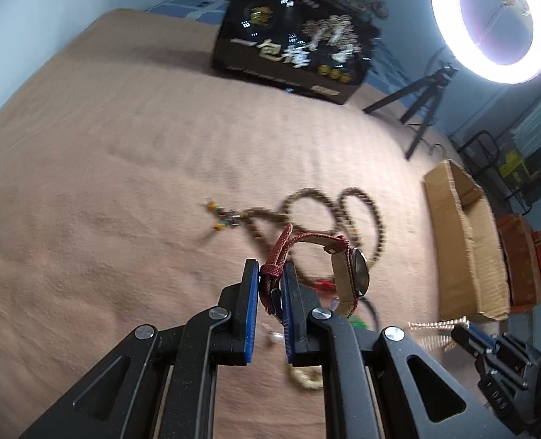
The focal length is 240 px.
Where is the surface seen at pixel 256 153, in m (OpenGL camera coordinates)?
(-0.015, 0.071, -0.246)

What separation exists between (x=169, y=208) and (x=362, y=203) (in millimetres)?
213

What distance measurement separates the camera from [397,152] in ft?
1.219

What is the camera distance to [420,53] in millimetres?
1153

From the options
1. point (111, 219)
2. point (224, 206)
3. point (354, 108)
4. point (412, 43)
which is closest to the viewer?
point (111, 219)

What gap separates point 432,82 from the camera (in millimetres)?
298

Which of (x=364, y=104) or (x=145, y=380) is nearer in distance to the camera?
(x=145, y=380)

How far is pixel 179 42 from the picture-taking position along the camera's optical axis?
0.973 feet

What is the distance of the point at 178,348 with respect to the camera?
0.062 metres

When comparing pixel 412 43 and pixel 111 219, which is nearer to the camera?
pixel 111 219

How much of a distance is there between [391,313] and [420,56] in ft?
6.139

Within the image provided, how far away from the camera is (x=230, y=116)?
25.9 cm

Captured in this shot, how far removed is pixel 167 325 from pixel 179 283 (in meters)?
0.034

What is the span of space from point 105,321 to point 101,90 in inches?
10.19

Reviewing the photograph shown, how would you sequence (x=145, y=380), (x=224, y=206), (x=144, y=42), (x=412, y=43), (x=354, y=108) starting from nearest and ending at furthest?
(x=145, y=380) → (x=224, y=206) → (x=144, y=42) → (x=354, y=108) → (x=412, y=43)

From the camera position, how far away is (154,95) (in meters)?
0.231

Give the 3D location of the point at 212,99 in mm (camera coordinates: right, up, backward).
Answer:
(-72, 148, -260)

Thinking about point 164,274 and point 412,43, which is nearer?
point 164,274

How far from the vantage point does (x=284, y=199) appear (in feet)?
0.766

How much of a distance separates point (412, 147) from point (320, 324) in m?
0.422

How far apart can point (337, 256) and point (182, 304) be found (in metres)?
0.115

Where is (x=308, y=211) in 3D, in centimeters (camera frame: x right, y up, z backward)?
(3.9, 0.8, -23.7)

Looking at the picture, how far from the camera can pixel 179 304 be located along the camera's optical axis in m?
0.159
